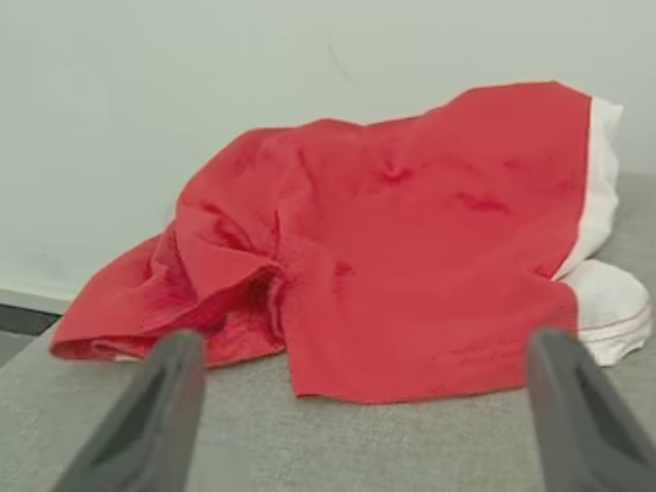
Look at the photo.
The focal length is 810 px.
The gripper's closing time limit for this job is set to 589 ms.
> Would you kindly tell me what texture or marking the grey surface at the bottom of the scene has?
It has a fine, speckled texture.
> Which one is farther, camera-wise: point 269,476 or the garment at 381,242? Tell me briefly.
The garment at 381,242, by depth.
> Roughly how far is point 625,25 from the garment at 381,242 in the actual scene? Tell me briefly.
34.3 centimeters
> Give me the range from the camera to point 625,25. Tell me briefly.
About 62.4 centimeters.
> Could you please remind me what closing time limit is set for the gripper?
The gripper's closing time limit is set to 589 ms.
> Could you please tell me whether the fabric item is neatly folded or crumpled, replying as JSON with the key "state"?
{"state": "crumpled"}
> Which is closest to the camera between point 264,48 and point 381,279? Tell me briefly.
Point 381,279, I think.
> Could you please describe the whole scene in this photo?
A piece of red fabric with white parts at its right end lies on a grey surface in front of a plain, pale wall. Two blurry grey gripper fingers reach in from the bottom of the view.
